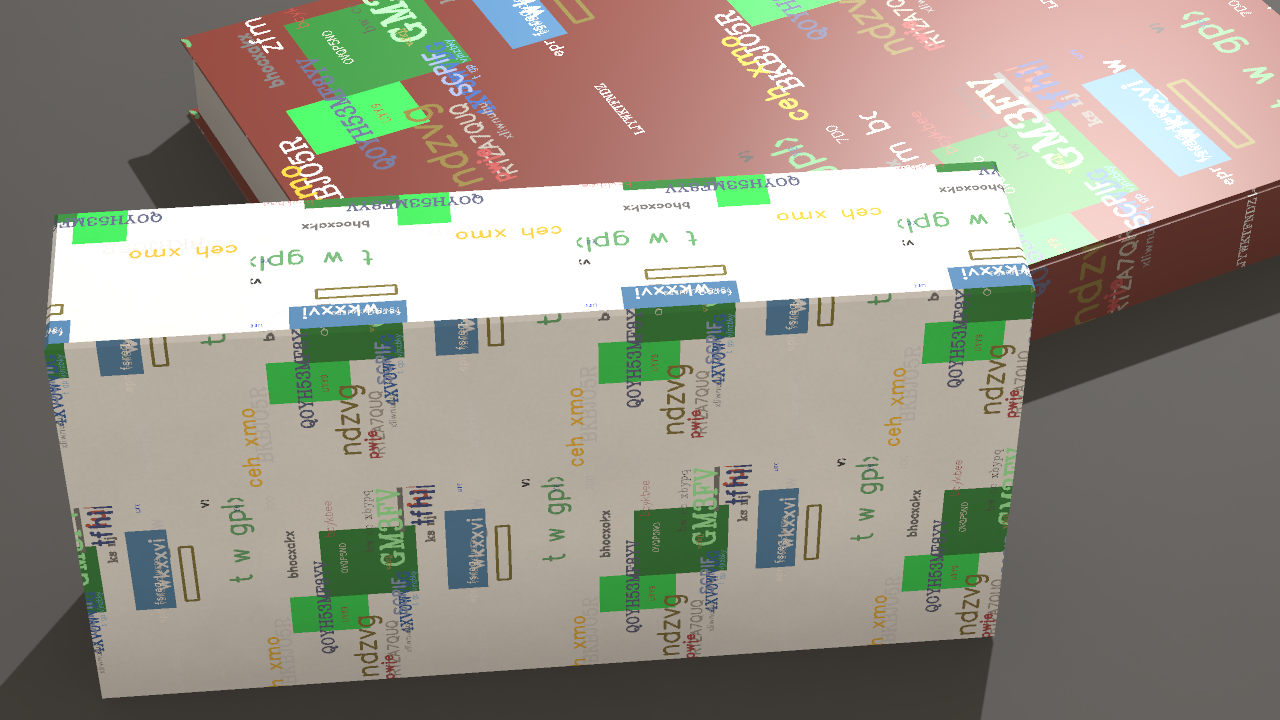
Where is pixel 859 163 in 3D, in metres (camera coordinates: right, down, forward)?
(0.050, -0.044, 0.673)

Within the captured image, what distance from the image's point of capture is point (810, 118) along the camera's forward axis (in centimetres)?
68.6

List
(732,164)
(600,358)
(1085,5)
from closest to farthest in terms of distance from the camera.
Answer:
(600,358)
(732,164)
(1085,5)

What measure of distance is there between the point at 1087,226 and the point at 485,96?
0.14 meters

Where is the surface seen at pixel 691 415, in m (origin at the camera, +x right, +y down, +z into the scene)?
(0.009, 0.010, 0.544)

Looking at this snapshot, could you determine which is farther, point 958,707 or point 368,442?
point 958,707

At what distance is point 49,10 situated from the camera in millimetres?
756

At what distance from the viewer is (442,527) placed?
55.7 centimetres

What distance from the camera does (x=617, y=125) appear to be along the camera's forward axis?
68.3 cm

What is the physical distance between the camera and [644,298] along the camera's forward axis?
0.53 meters

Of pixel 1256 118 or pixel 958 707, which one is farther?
pixel 1256 118

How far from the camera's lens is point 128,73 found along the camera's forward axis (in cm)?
73.5

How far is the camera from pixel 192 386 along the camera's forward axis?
52.8 centimetres

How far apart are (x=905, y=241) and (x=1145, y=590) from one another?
0.348 feet

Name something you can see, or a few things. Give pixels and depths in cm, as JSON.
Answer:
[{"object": "box", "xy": [538, 424], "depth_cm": 54.2}]

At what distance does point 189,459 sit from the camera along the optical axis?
0.54 meters

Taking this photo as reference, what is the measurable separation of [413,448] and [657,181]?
0.222ft

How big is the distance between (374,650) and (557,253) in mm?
92
